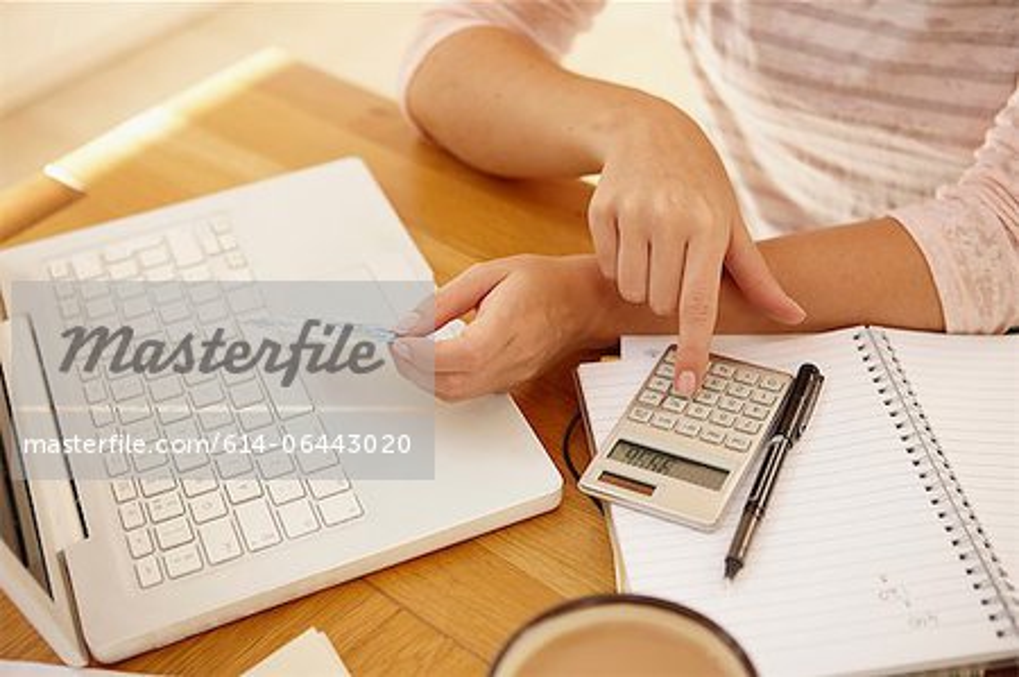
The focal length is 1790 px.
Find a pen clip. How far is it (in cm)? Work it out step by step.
Pixel: (809, 401)
Edges: (798, 440), (816, 367)
Size in pixels = sqrt((816 - 798)^2 + (440 - 367)^2) = 75 px
Real size ≈ 4.4 cm
Depth = focal length * real size / size in pixels = 1790 * 4.4 / 75 = 105.0 cm
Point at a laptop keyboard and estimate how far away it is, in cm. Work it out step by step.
Pixel: (198, 406)
Edges: (134, 238), (252, 551)
Size in pixels = sqrt((252 - 134)^2 + (551 - 238)^2) = 335 px
Real size ≈ 19.6 cm
Depth = focal length * real size / size in pixels = 1790 * 19.6 / 335 = 104.7 cm
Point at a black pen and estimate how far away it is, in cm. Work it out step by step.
Pixel: (775, 460)
Edges: (725, 576), (814, 365)
Size in pixels = sqrt((814 - 725)^2 + (576 - 365)^2) = 229 px
Real size ≈ 13.0 cm
Depth = focal length * real size / size in pixels = 1790 * 13.0 / 229 = 101.6 cm
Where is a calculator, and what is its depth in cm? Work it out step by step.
Pixel: (689, 440)
Edges: (605, 499), (791, 374)
Size in pixels = sqrt((791 - 605)^2 + (499 - 374)^2) = 224 px
Real size ≈ 12.7 cm
Depth = focal length * real size / size in pixels = 1790 * 12.7 / 224 = 101.5 cm
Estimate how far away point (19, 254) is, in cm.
120.2
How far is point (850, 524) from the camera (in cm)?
96.5
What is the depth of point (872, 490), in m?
0.983
